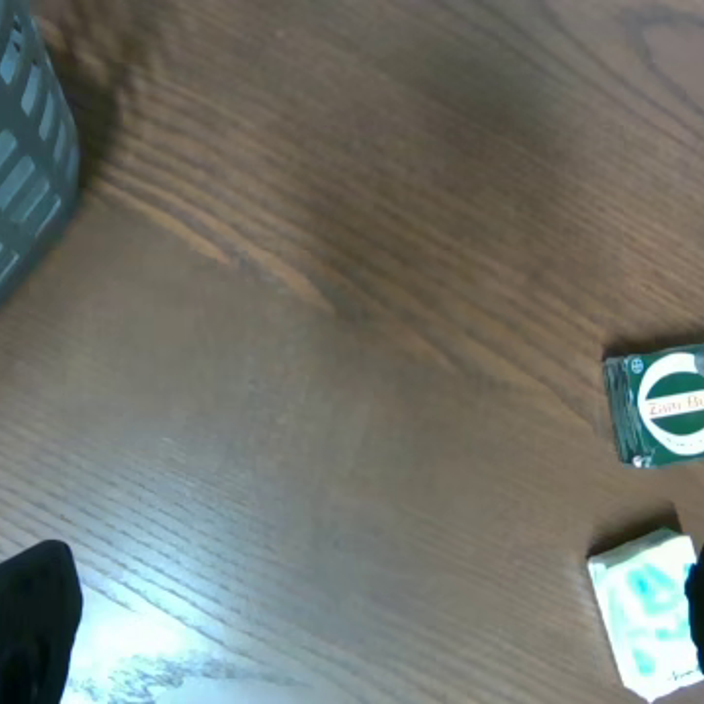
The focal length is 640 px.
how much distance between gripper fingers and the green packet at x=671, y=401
Roughly 29.7 centimeters.
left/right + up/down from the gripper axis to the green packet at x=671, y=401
16.0 centimeters right / 10.3 centimeters down.
